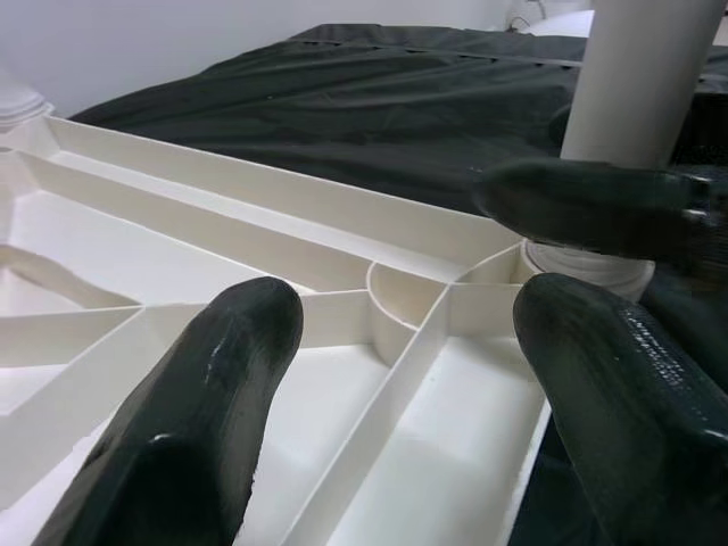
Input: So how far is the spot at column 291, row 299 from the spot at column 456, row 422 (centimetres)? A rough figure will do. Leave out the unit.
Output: 8
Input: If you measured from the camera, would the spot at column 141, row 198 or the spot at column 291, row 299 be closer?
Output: spot at column 291, row 299
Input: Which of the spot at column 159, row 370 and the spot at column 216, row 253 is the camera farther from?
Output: spot at column 216, row 253
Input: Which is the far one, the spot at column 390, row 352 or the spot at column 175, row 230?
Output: spot at column 175, row 230
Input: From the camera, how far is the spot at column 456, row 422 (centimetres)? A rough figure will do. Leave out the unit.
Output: 15
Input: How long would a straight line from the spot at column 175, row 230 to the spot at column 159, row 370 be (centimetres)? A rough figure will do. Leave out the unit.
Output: 21
